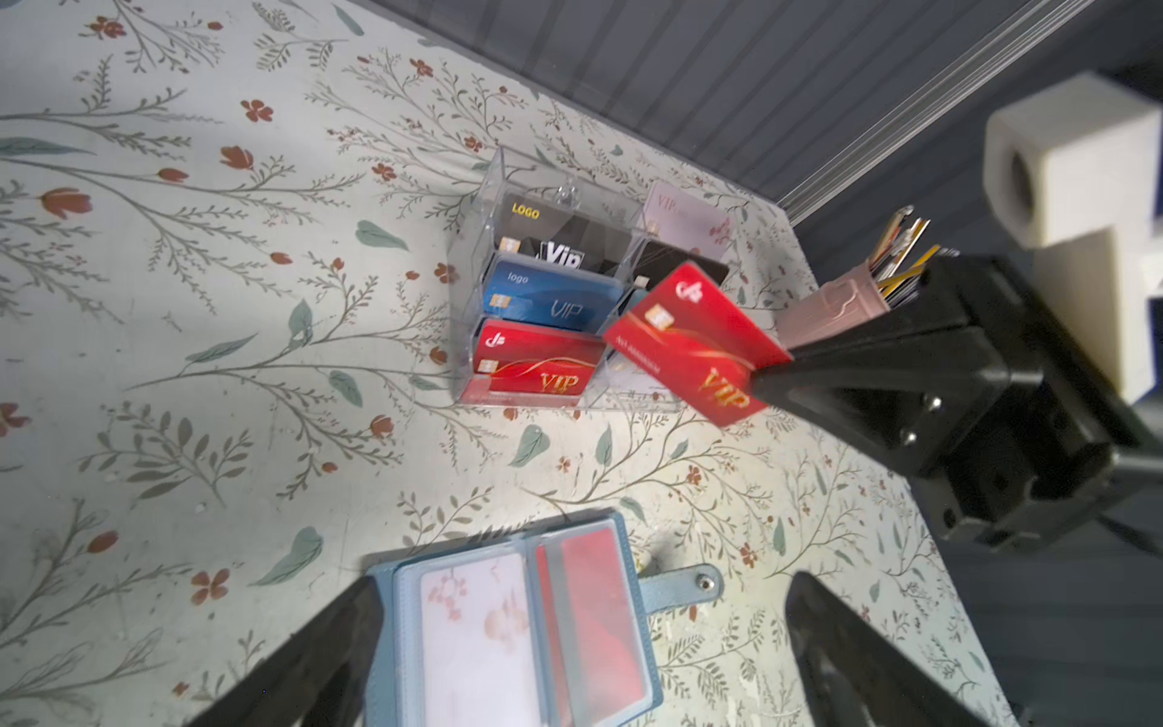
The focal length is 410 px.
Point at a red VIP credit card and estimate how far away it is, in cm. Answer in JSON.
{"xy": [692, 343], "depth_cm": 18.1}
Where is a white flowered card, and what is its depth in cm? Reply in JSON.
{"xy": [479, 629], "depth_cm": 20.2}
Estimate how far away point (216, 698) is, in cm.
15.4
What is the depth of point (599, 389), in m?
0.32
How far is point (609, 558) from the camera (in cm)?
25.3
